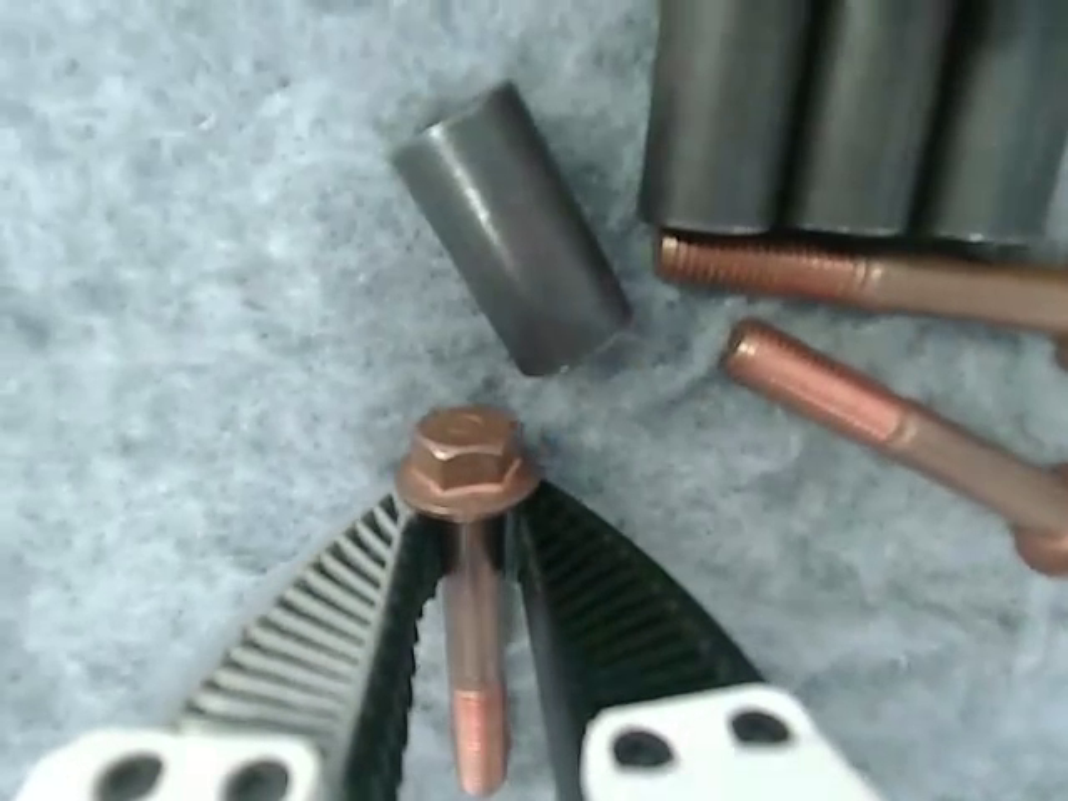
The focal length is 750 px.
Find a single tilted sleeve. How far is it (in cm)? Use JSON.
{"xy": [509, 227], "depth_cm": 9.3}
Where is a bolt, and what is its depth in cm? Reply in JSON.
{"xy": [474, 649], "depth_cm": 12.2}
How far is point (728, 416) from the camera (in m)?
0.121
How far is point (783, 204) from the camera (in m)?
0.097
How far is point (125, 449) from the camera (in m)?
0.123
